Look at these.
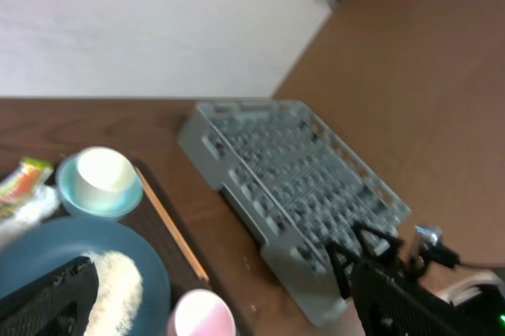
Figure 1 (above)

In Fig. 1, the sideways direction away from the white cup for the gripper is right.
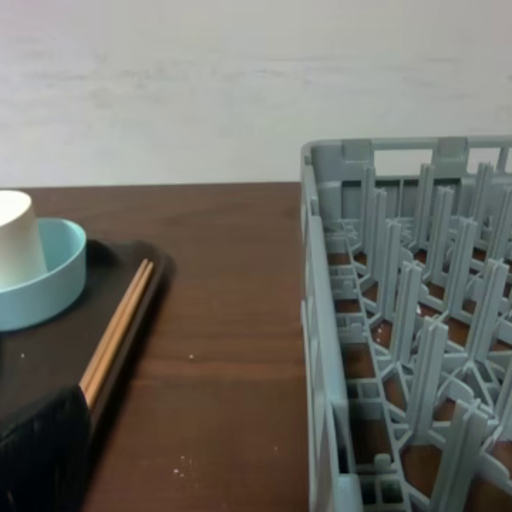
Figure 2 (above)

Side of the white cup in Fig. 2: left.
